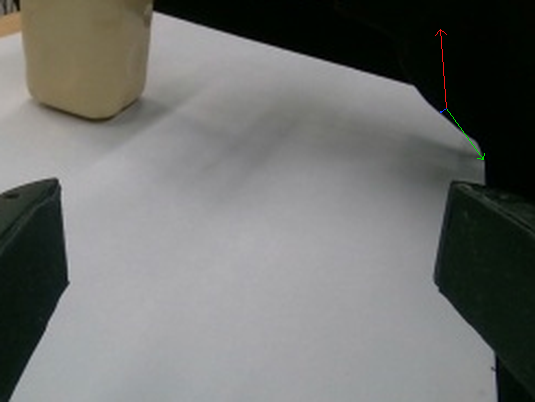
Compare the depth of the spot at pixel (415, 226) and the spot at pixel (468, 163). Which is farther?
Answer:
the spot at pixel (468, 163)
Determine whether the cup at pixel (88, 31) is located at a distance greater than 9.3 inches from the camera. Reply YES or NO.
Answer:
YES
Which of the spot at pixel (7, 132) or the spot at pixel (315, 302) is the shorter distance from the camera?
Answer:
the spot at pixel (315, 302)
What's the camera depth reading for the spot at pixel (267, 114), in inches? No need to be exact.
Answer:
18 inches
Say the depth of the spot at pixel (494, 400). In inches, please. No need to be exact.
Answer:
10 inches
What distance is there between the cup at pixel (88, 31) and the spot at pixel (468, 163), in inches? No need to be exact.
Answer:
14 inches
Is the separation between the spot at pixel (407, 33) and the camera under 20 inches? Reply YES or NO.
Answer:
YES
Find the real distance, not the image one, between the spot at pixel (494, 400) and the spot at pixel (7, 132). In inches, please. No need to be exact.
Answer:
14 inches
